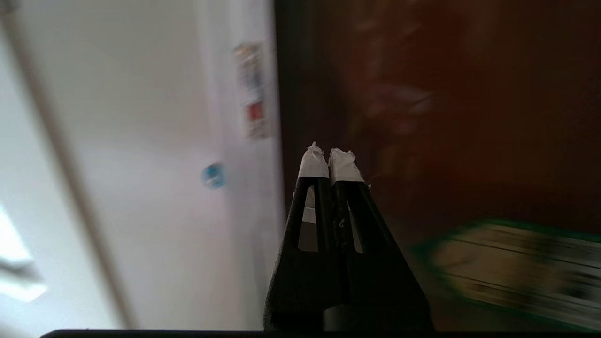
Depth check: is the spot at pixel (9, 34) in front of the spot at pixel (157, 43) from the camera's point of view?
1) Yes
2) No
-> 2
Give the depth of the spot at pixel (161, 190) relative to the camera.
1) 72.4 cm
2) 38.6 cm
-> 1
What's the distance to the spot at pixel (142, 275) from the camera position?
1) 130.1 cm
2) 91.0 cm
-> 2
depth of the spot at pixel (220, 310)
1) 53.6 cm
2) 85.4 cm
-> 2
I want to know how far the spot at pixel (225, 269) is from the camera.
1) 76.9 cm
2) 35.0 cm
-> 1
